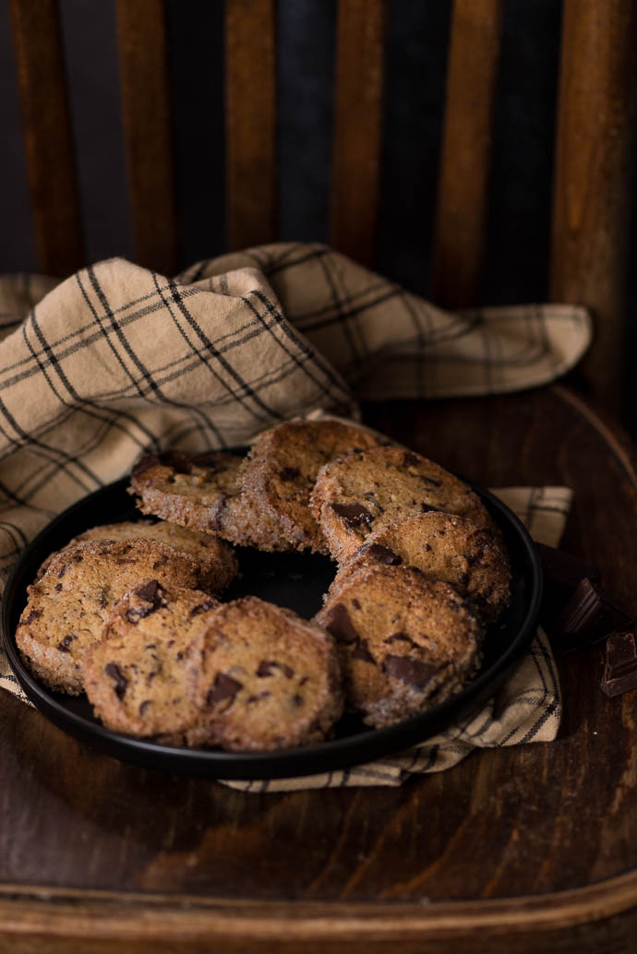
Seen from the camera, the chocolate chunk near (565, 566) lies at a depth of 60 centimeters.
